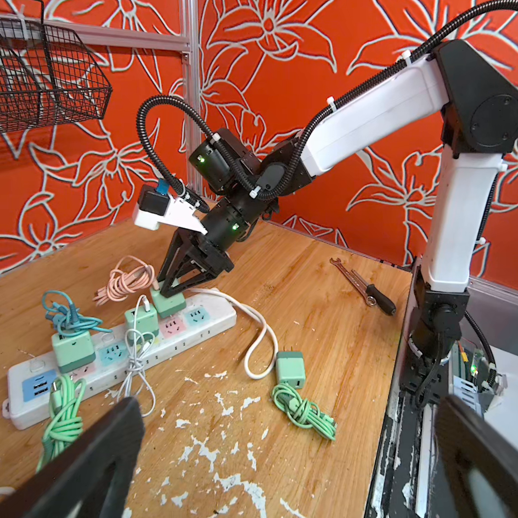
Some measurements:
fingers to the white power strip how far About 0.449 metres
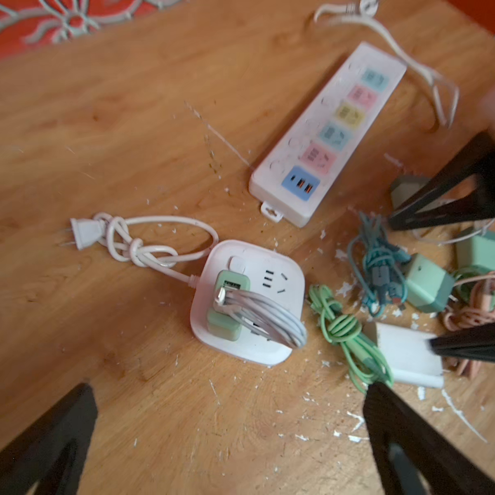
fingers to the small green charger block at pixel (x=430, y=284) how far About 0.274 metres
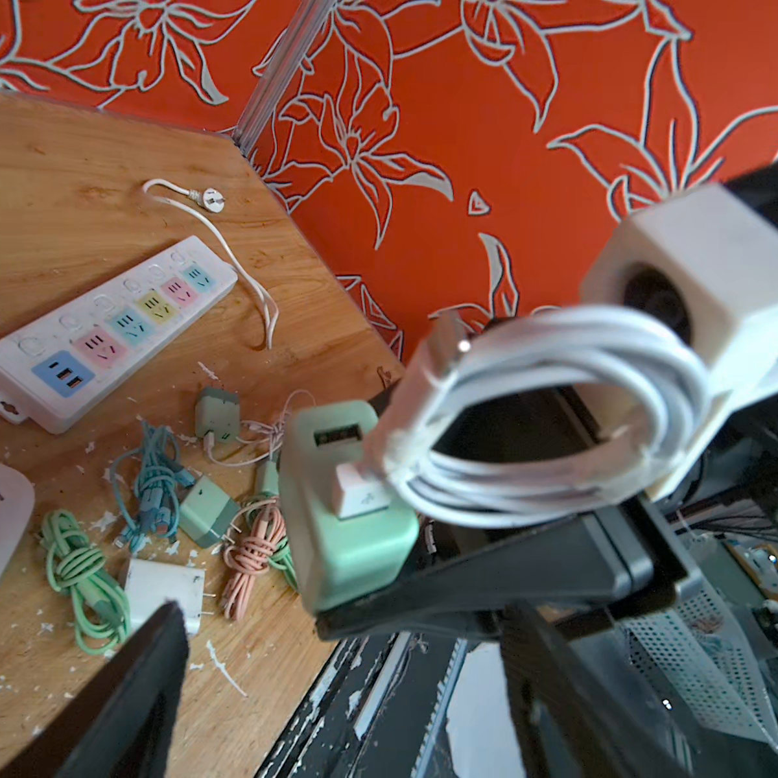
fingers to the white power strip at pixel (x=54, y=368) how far About 0.361 metres
